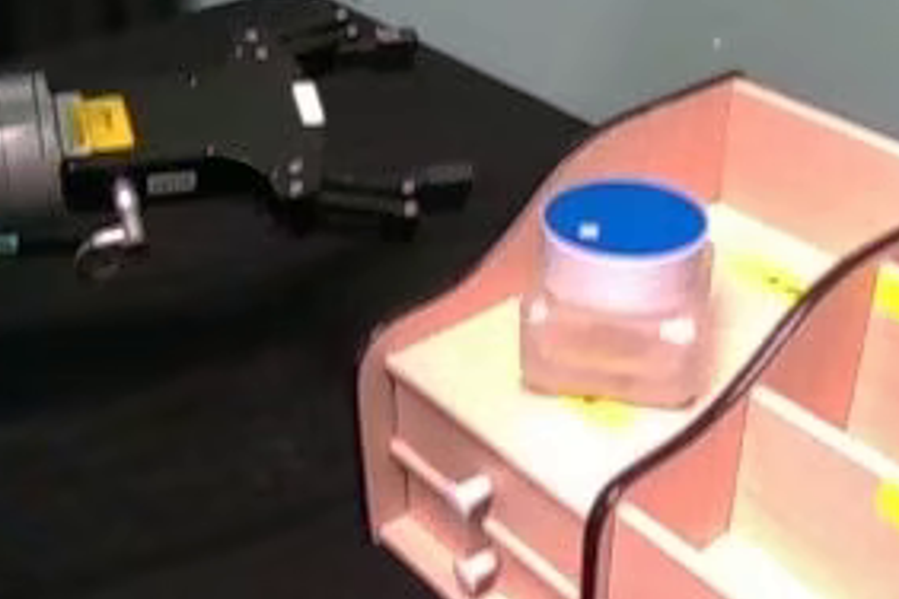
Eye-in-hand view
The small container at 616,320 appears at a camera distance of 38.9 centimeters.
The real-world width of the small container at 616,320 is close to 5.6 centimeters.
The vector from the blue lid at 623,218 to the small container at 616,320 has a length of 3.4 centimeters.
